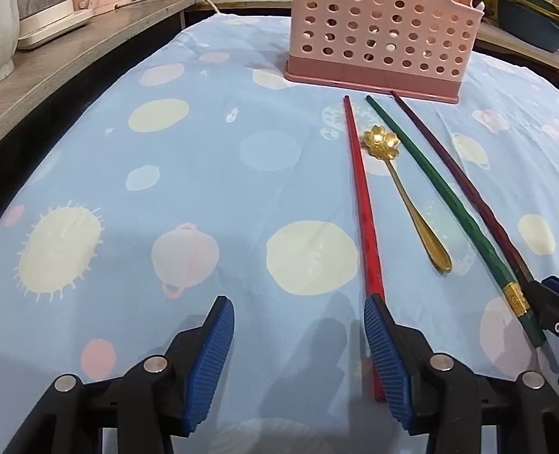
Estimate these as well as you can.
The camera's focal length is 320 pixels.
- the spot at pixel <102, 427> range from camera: 6.5 cm
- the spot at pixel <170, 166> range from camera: 20.2 cm
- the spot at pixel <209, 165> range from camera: 20.3 cm
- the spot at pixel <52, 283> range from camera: 14.3 cm
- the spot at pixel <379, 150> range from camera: 21.1 cm
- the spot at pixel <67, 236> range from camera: 16.4 cm
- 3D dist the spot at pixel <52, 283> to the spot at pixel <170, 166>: 10.6 cm
